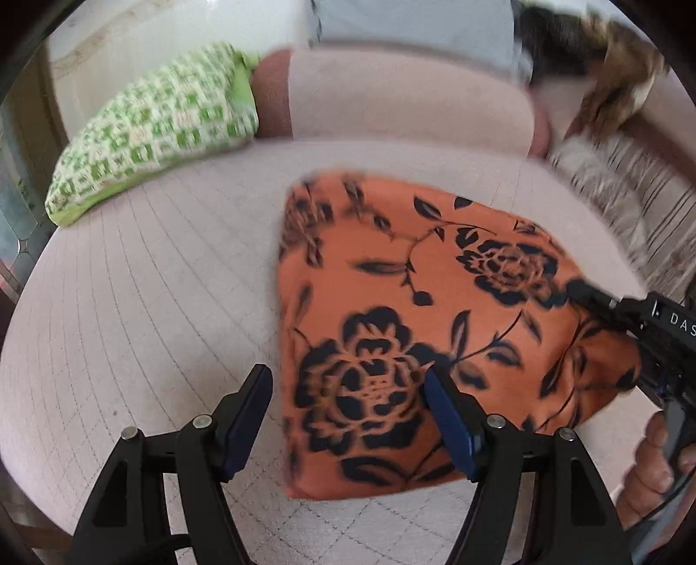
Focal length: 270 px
Q: Which is the more distant of the pale quilted bed located at column 144, row 296 and the surface at column 530, row 159?
Options: the surface at column 530, row 159 | the pale quilted bed located at column 144, row 296
A: the surface at column 530, row 159
Q: For this image, determine the depth of the surface at column 389, row 483.
Options: 0.100m | 0.062m
A: 0.100m
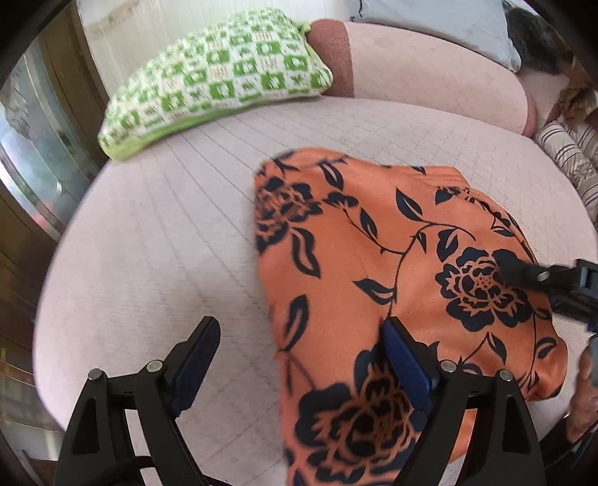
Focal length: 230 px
Q: Which is the more distant of the pale pink quilted seat located at column 168, row 224 and the green-and-white checked pillow located at column 224, row 75?
Options: the pale pink quilted seat | the green-and-white checked pillow
A: the green-and-white checked pillow
Q: For this image, determine the depth of the surface at column 337, row 451.
Options: 0.072m | 0.050m
A: 0.072m
